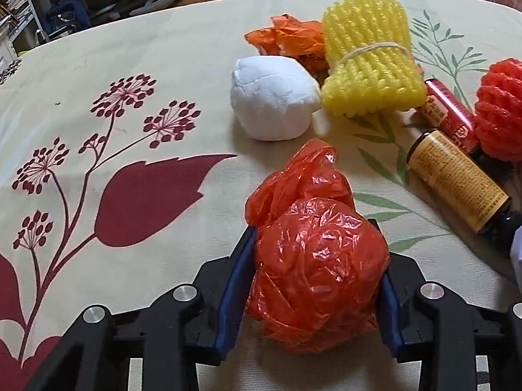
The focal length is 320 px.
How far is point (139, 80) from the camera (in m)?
0.223
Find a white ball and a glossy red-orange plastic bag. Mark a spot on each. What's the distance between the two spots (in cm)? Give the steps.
White ball: at (273, 105), depth ≈ 14.7 cm
Glossy red-orange plastic bag: at (317, 272), depth ≈ 8.0 cm
Offset across the image ≈ 5.8 cm
Depth offset = 14.7 - 8.0 = 6.7 cm
Distance = √(offset across the image² + depth offset²) = √(5.8² + 6.7²) = 8.9 cm
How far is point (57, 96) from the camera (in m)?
0.222
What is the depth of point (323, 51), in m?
0.182
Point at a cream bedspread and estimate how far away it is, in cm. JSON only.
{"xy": [111, 56], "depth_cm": 25.8}
